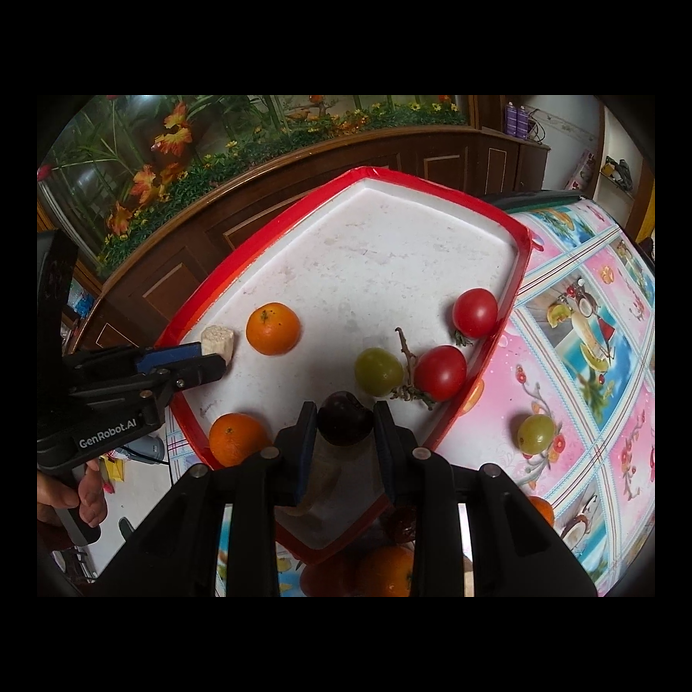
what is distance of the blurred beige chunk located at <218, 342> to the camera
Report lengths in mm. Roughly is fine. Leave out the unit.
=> 147
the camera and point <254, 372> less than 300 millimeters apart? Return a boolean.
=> True
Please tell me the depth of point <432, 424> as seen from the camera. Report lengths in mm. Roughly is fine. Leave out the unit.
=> 119
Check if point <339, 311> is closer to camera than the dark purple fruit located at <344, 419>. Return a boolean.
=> False
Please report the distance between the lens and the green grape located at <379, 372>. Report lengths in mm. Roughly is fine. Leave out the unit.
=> 120
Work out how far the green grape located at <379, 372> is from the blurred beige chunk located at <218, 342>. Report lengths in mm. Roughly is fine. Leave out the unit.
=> 108
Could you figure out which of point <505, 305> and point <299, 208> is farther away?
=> point <299, 208>
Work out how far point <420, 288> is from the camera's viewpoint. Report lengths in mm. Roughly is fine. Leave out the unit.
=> 162
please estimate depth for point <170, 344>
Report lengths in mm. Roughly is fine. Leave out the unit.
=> 161
